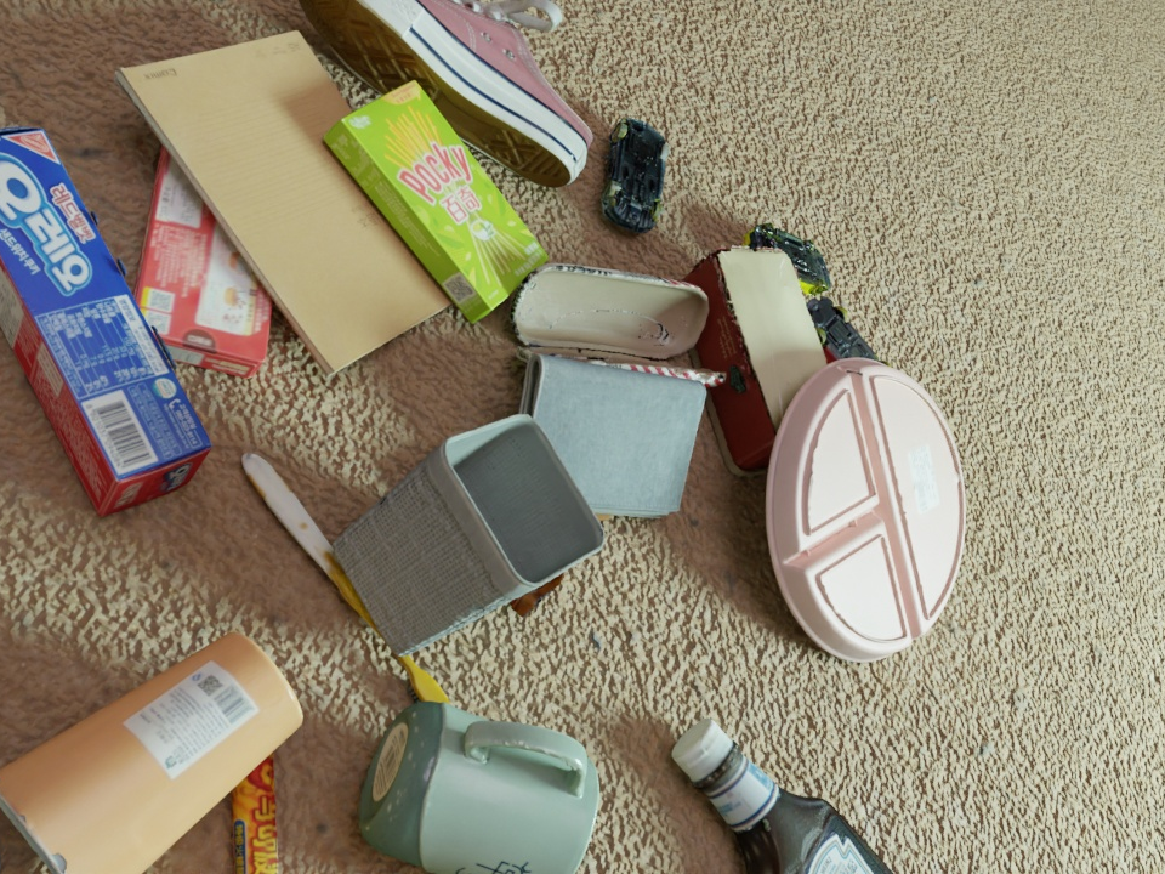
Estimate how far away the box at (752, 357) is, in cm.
85.8
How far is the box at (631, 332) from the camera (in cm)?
79.1
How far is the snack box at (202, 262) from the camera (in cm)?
67.4
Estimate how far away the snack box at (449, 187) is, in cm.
76.3
